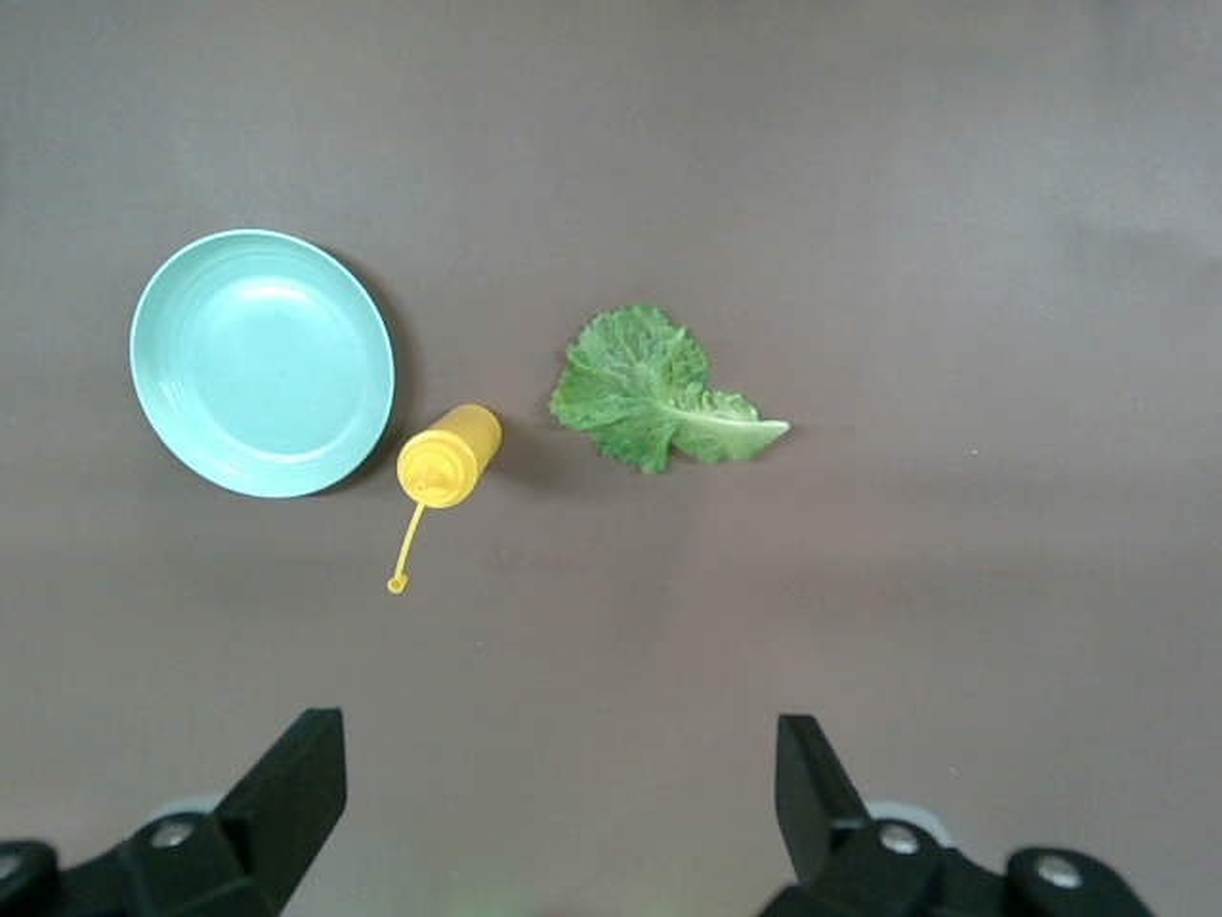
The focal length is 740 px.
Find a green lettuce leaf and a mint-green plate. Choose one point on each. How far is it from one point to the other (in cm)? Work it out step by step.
Green lettuce leaf: at (634, 377), depth ≈ 55.1 cm
Mint-green plate: at (260, 344), depth ≈ 56.3 cm
Gap across the image ≈ 28.7 cm
Depth gap = 56.3 - 55.1 = 1.2 cm
Total distance = √(gap across the image² + depth gap²) = √(28.7² + 1.2²) = 28.7 cm
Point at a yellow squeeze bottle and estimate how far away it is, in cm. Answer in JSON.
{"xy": [443, 459], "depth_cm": 43.1}
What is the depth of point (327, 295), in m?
0.550
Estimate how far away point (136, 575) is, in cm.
61.1
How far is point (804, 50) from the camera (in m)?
0.519
